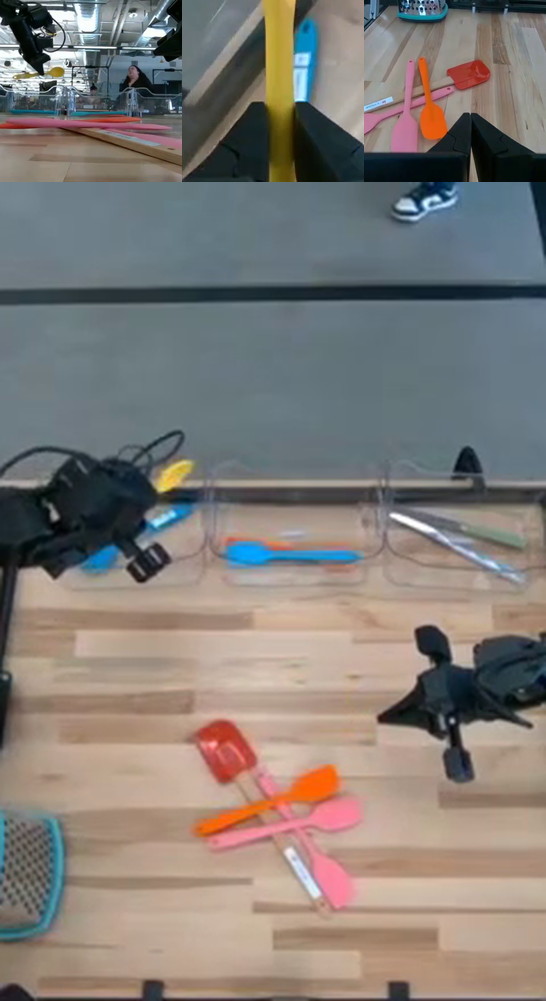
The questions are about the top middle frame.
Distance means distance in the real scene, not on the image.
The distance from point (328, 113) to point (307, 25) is 7.3 centimeters.
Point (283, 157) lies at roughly 9.5 centimeters from the camera.
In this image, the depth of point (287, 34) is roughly 10.2 centimeters.
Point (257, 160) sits 6.9 centimeters from the camera.
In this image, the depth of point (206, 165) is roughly 6.7 centimeters.
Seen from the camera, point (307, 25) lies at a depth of 28.3 centimeters.
